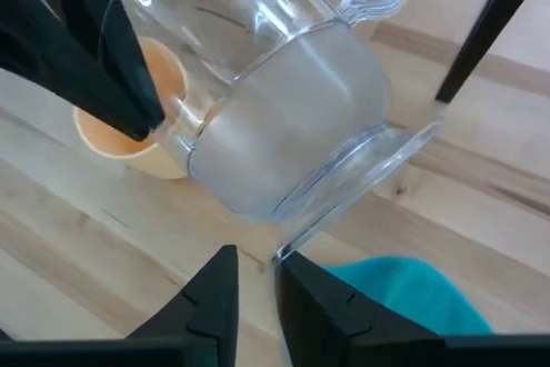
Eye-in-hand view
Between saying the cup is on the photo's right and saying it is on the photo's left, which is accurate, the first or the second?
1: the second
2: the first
1
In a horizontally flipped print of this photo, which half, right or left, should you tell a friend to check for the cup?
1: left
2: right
2
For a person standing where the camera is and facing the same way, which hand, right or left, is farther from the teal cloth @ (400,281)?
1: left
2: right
1
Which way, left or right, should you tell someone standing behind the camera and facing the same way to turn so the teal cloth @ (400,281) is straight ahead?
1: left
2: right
2
